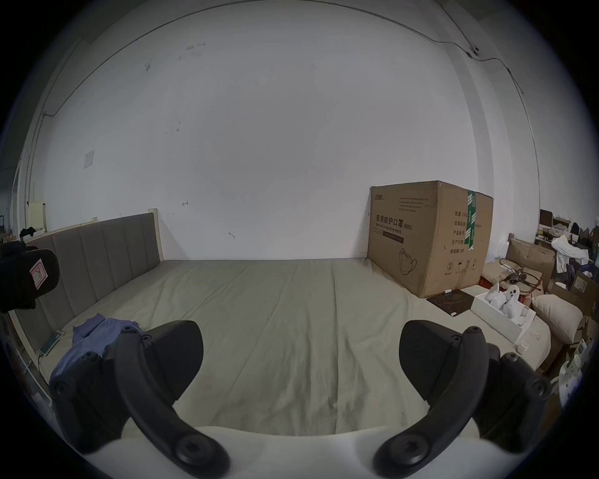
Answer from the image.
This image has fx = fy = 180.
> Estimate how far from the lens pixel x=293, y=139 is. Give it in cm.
About 100.1 centimeters.
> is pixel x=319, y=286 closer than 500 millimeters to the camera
no
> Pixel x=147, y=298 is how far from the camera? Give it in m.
Somewhere near 0.552 meters.
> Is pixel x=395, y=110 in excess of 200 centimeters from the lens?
no
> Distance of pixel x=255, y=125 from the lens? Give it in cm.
It's about 95.7 centimeters away.
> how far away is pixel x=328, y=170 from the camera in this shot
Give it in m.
I'd say 1.064 meters.
